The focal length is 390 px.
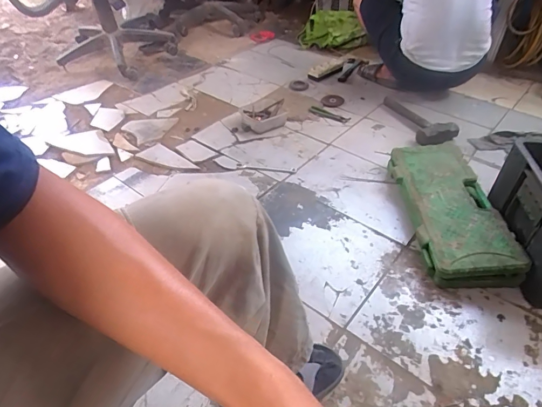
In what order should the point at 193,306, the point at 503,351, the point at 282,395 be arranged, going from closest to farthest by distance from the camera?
the point at 282,395 → the point at 193,306 → the point at 503,351

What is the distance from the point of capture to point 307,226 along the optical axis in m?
1.025

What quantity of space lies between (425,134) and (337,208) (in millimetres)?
462

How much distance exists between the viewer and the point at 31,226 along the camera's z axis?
0.258 meters

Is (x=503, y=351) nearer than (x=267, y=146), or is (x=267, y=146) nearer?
(x=503, y=351)

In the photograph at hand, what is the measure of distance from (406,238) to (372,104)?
2.272 ft

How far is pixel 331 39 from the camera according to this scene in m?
1.892

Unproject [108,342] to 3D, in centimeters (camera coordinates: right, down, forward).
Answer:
(-12.5, 10.7, 30.2)

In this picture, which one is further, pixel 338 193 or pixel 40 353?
pixel 338 193

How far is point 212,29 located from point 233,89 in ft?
2.279

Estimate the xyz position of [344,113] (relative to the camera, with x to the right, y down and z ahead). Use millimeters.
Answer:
(283, -346, 1479)

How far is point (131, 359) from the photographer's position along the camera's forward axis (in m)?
0.312

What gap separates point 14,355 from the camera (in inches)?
11.17

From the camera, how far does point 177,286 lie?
0.873 feet

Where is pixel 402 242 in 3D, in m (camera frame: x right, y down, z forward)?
(0.340, 0.099, 0.995)

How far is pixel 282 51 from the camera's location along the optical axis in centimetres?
187.0

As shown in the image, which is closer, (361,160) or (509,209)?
(509,209)

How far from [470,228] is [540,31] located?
3.897 feet

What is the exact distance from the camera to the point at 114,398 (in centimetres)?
31.1

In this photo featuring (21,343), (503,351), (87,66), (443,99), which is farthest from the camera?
(87,66)

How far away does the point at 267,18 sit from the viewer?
218.1 centimetres

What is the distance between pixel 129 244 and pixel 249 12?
2.176 metres

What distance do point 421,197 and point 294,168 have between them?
15.25 inches
